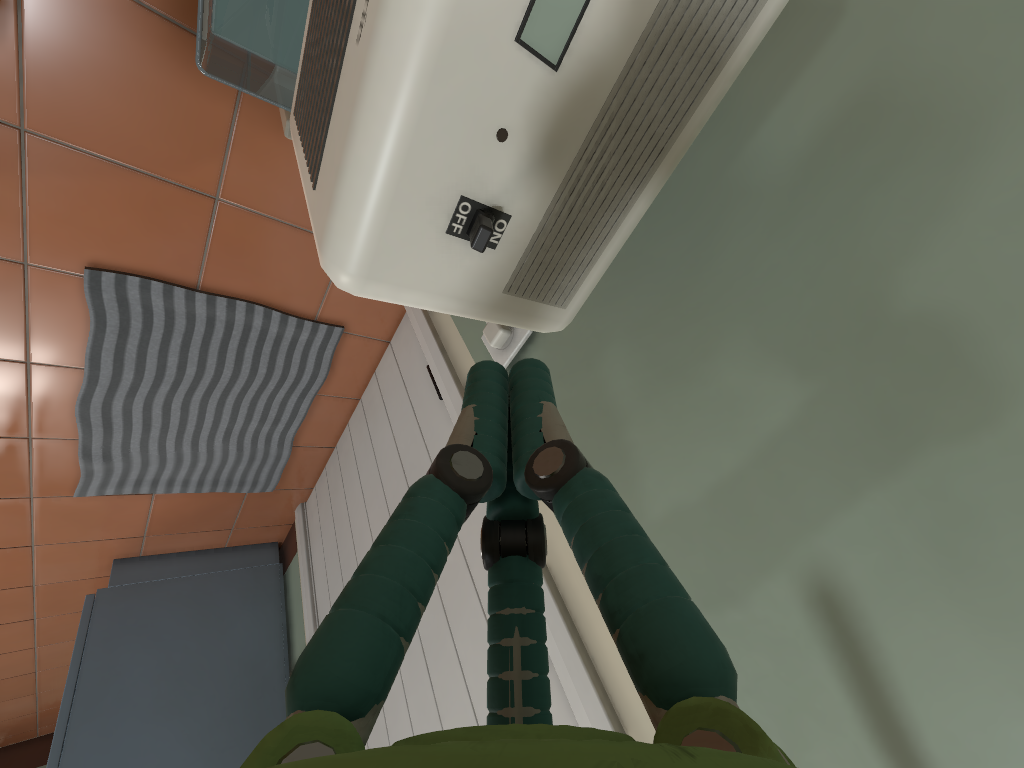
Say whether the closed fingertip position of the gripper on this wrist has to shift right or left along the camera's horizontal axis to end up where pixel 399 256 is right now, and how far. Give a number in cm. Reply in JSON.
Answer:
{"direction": "left", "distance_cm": 6.9}

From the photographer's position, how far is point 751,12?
230mm

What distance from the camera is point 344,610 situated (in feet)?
0.199

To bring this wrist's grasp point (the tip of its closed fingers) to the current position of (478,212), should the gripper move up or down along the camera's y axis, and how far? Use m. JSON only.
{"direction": "up", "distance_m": 0.110}

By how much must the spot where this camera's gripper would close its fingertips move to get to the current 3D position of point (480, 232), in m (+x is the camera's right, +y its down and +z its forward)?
(-0.017, -0.093, 0.102)

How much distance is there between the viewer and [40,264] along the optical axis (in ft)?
2.018

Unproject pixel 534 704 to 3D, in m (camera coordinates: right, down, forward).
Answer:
(0.005, 0.065, 0.082)

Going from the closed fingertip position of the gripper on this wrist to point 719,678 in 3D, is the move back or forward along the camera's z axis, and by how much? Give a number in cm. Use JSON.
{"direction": "back", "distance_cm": 7.8}

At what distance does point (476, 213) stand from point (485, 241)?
0.025 metres

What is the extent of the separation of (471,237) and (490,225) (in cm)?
1.4

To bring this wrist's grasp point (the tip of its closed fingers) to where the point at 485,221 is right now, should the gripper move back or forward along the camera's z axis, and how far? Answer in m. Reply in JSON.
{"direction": "forward", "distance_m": 0.108}

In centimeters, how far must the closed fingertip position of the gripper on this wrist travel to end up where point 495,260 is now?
17.6

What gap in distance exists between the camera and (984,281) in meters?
0.271

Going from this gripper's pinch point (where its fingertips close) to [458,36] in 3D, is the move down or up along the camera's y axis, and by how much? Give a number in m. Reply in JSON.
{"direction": "up", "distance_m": 0.166}

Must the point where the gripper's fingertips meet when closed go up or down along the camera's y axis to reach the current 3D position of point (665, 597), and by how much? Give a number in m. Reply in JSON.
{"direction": "down", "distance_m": 0.026}

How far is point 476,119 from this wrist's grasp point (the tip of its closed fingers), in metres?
0.169

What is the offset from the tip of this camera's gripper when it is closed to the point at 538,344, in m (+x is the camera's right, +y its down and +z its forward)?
(0.039, -0.063, 0.455)

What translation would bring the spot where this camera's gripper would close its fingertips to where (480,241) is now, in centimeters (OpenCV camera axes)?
(-1.8, -8.9, 10.5)

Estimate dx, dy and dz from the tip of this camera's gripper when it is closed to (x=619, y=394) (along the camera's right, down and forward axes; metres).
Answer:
(0.126, 0.006, 0.341)

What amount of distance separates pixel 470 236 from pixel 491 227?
0.018 m
